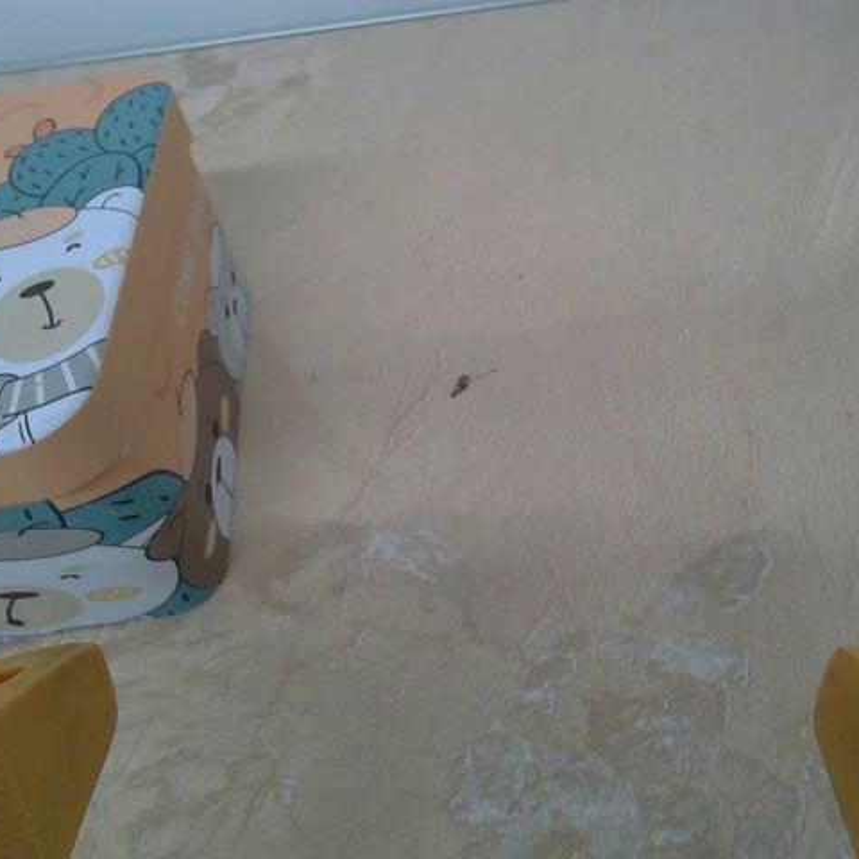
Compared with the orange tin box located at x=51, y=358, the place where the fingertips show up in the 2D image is lower.
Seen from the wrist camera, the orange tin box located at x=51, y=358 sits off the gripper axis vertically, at 2.7 centimetres up.
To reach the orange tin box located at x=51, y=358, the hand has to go left.
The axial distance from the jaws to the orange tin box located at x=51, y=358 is 4.7 centimetres.
